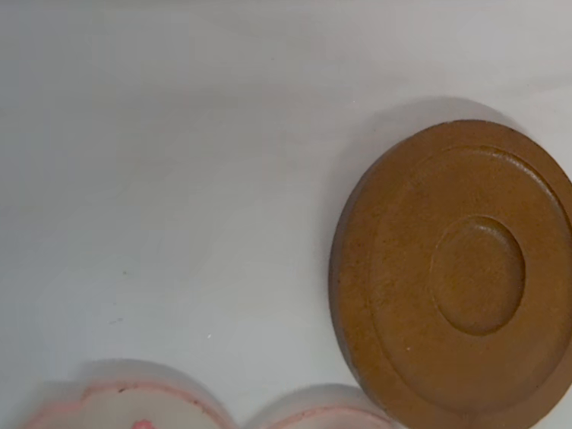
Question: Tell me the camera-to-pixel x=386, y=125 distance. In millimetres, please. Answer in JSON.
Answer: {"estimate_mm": 185}

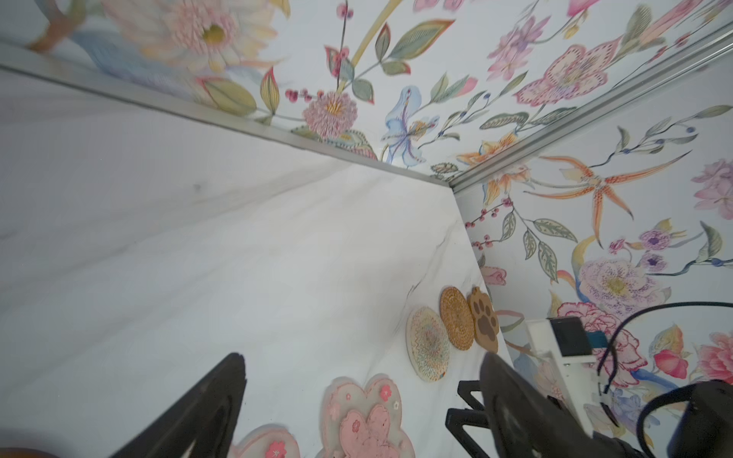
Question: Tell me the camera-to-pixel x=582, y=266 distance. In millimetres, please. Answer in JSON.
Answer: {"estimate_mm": 555}

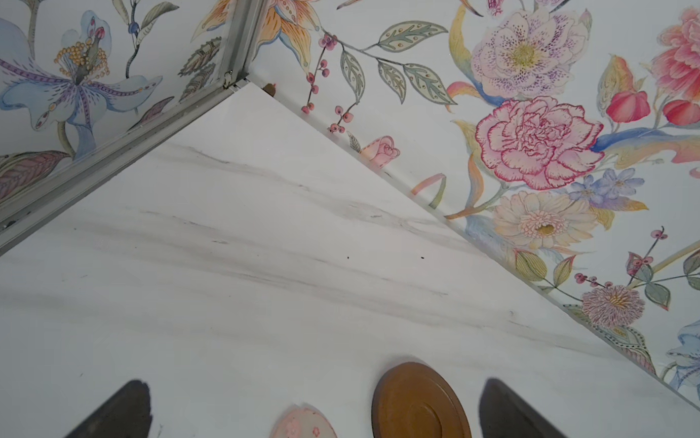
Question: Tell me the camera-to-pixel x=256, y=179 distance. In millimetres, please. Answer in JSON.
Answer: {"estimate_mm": 416}

